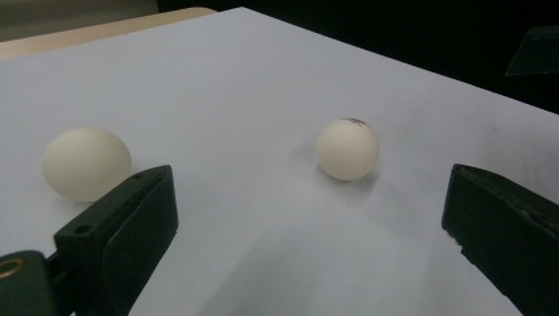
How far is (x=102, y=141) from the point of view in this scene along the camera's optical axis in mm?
145

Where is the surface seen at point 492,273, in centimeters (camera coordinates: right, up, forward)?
(5.2, -2.8, 6.9)

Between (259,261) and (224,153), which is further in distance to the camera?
(224,153)

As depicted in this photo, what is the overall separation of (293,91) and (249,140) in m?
0.09

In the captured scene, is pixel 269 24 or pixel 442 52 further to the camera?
pixel 442 52

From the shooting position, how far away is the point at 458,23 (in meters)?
0.59

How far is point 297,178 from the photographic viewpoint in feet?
0.63

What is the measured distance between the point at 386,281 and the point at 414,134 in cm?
14.3

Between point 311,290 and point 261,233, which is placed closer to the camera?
point 311,290

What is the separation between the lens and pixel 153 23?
40.6 cm

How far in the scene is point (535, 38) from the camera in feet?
0.49

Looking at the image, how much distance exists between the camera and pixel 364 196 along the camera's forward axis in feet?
0.61

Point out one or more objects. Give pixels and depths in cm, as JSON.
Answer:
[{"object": "plain ball", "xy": [86, 162], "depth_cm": 13.9}]

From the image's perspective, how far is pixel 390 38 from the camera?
70.4cm

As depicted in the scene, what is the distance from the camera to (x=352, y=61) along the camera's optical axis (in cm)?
34.8

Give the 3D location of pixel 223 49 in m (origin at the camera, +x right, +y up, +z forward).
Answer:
(-0.065, 0.126, 0.329)

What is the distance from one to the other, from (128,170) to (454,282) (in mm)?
183

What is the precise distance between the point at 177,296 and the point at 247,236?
4.4 centimetres
